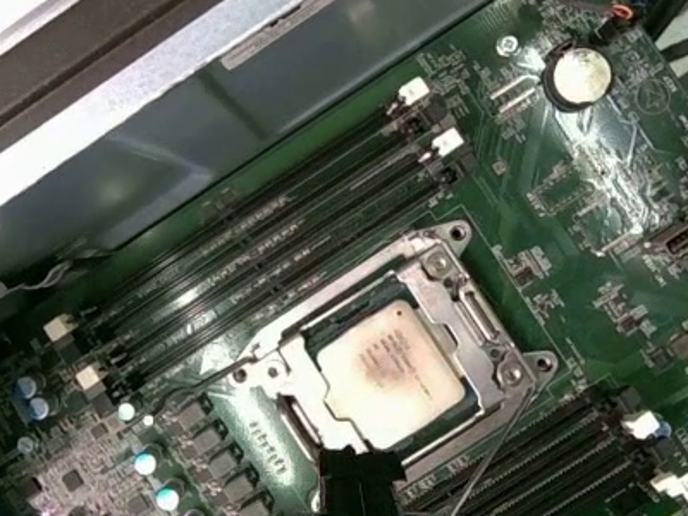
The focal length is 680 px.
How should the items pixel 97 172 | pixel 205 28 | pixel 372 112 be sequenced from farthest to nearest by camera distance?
pixel 372 112 → pixel 97 172 → pixel 205 28

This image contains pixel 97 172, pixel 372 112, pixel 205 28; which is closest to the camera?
pixel 205 28

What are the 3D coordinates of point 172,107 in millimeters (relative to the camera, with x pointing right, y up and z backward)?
(-37, 32, -143)

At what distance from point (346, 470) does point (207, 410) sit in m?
0.115

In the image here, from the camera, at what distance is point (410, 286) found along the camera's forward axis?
0.240 meters

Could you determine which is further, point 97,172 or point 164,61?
point 97,172

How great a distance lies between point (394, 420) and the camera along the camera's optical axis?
0.794 ft

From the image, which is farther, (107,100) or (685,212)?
(685,212)

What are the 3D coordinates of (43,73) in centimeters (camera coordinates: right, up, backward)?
(-4.4, 2.7, -9.7)

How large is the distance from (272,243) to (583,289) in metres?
0.113

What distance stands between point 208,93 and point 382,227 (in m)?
0.109

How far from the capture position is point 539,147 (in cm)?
24.4

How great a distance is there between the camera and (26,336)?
251 millimetres

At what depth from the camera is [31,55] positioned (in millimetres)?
97

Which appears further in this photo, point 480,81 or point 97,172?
point 480,81

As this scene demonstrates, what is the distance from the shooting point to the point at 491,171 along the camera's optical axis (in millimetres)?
245

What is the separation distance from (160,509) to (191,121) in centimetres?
15.9

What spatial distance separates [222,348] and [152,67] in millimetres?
164

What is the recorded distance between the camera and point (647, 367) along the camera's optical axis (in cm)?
24.8

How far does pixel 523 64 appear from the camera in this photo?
0.243 meters

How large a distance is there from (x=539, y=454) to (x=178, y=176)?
0.158 m

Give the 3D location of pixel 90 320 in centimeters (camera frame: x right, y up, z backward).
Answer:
(-9.2, -2.3, -24.4)

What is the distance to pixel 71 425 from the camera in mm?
252
